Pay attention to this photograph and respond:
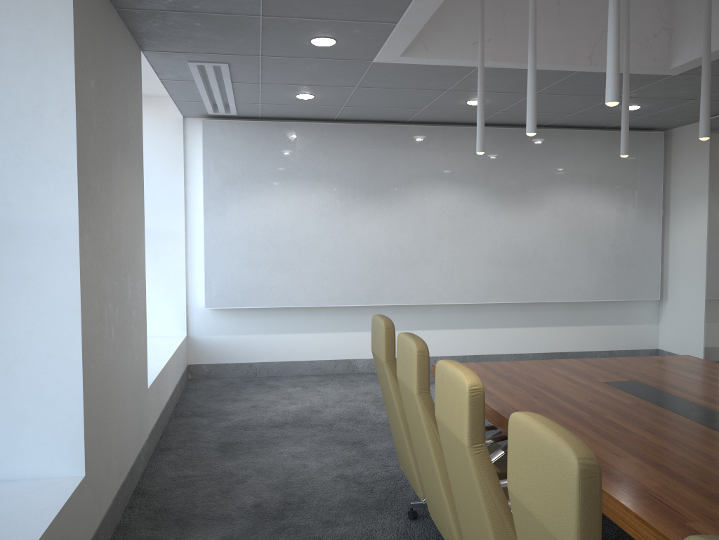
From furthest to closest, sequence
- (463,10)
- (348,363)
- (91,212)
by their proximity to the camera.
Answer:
(348,363) → (463,10) → (91,212)

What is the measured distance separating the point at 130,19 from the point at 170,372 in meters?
3.78

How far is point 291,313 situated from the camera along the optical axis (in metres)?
8.61

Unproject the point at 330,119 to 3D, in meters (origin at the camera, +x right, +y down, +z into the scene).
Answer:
(-0.39, -2.03, 8.40)

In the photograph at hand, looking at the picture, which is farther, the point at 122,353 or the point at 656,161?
the point at 656,161

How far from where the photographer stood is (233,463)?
17.4 feet

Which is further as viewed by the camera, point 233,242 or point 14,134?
point 233,242

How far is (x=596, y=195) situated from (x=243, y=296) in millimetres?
5229

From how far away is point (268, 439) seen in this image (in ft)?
19.4

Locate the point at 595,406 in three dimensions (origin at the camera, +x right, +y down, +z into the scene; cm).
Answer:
(144, 83, 380)

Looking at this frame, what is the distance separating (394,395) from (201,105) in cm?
501

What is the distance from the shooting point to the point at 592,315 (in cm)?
933

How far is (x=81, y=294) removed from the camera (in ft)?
11.2

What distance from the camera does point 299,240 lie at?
329 inches

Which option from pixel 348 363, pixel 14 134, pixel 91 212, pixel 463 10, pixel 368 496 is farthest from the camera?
pixel 348 363

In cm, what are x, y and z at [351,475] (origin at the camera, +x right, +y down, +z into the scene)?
(-7, 166, 503)

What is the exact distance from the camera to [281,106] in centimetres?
757

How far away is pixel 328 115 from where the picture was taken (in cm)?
815

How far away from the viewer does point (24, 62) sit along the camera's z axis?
331 centimetres

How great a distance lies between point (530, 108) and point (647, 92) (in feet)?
11.1

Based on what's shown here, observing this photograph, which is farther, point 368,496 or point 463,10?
point 463,10

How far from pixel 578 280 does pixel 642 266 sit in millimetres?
1031

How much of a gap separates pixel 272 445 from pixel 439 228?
4120mm
